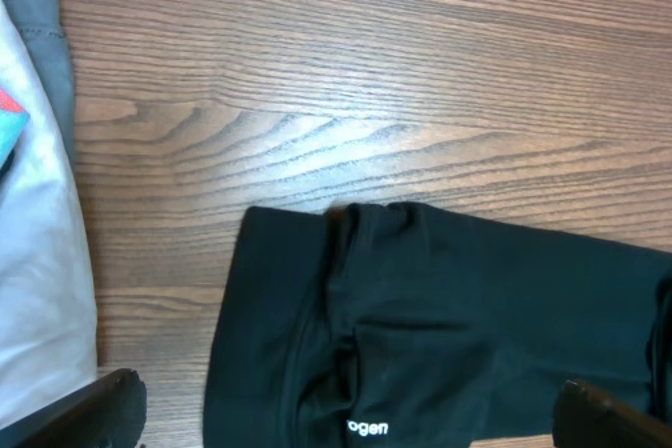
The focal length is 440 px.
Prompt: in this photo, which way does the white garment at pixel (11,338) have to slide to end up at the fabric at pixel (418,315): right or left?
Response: right

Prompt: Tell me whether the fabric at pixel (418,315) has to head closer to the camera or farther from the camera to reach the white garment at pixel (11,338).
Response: closer

